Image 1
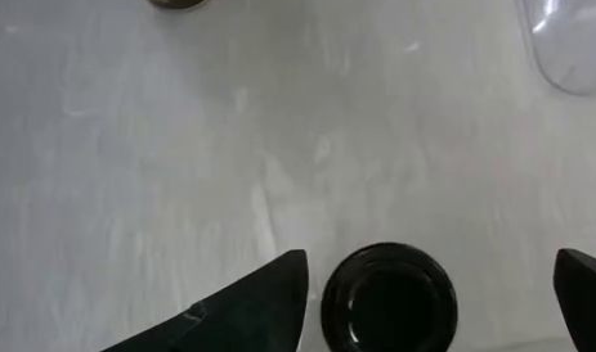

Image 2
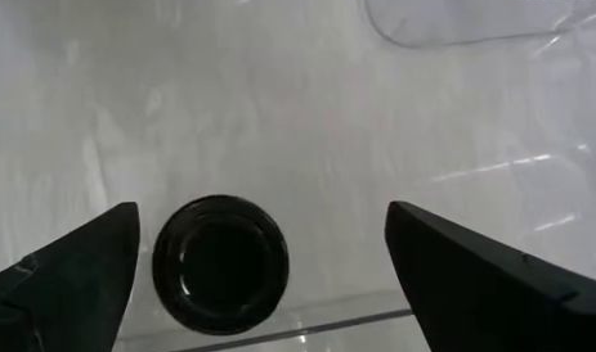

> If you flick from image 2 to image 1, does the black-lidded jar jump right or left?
right
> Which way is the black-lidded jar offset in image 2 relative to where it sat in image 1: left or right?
left
